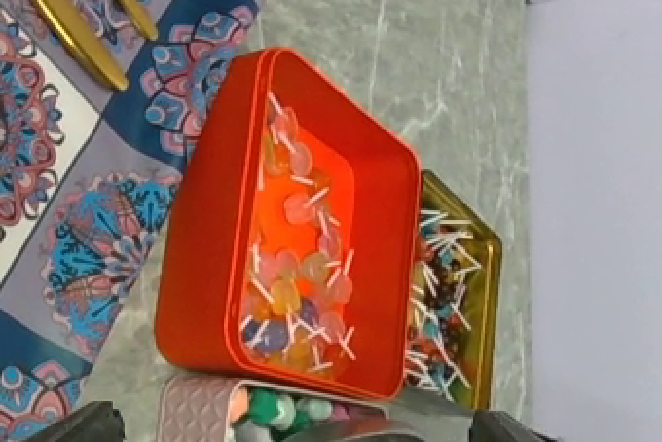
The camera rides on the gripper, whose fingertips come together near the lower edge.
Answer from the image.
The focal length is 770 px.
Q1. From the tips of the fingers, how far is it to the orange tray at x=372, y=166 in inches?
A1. approx. 17.6 in

